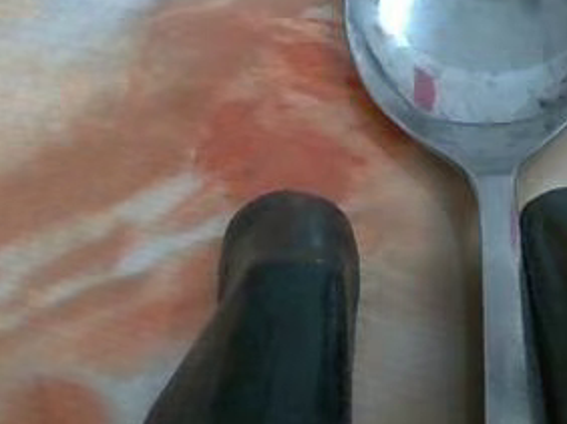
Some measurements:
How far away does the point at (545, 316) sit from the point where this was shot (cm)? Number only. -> 9.2
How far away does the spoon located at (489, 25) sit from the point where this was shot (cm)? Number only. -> 12.8
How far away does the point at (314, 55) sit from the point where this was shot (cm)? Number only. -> 13.6
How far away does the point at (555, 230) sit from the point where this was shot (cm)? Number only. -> 9.7
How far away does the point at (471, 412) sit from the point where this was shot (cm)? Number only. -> 9.3
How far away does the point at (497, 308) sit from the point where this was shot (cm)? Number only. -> 10.0
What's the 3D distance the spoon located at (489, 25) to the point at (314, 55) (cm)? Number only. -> 2.9
